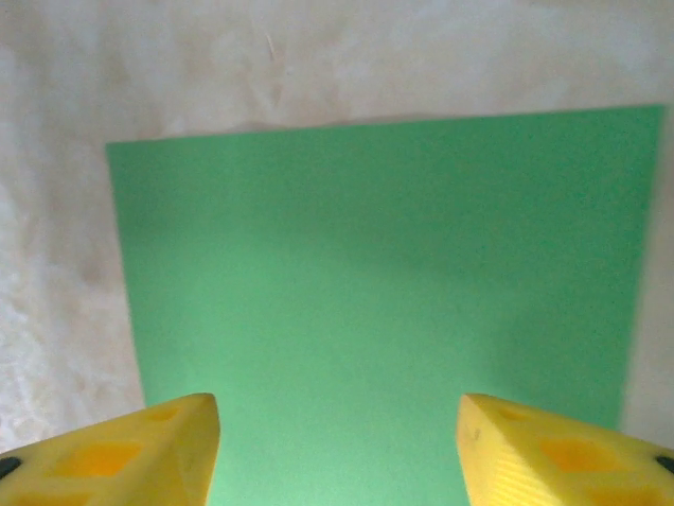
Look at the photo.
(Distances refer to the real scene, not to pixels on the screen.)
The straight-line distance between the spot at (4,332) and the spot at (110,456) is 0.345 metres.
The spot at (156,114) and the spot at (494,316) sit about 0.138 metres from each other.
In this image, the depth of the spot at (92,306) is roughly 0.225 metres.
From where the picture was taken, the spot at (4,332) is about 0.329 metres away.
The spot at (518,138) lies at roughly 0.088 metres from the camera.
